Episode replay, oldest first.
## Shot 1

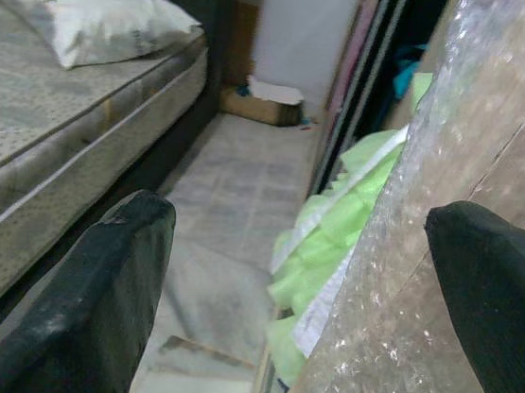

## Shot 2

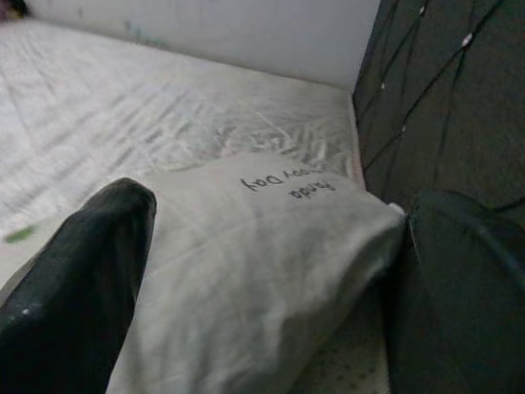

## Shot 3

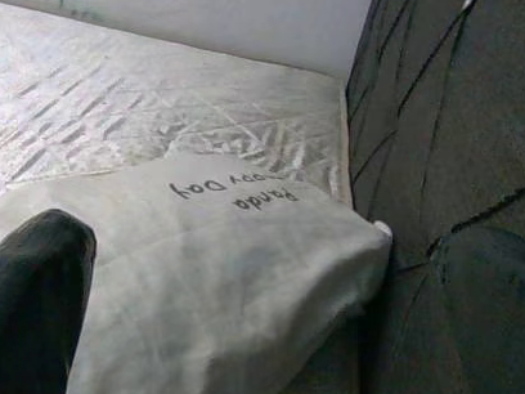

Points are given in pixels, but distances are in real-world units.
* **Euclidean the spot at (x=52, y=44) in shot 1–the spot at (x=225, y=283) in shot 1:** 73.2 centimetres
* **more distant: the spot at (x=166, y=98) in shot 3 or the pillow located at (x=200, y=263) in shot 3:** The spot at (x=166, y=98) in shot 3
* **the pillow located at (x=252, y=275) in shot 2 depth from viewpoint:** 37.9 centimetres
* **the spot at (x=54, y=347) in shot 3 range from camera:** 7.7 centimetres
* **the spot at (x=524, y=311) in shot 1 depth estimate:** 6.4 centimetres
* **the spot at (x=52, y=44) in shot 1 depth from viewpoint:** 95.0 centimetres
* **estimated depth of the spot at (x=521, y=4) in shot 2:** 38.3 centimetres
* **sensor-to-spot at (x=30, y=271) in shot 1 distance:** 73.8 centimetres
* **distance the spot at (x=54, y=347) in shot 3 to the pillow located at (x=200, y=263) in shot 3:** 34.1 centimetres
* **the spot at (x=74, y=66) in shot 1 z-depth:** 92.4 centimetres
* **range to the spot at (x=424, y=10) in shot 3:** 69.0 centimetres
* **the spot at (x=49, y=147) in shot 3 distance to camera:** 82.4 centimetres
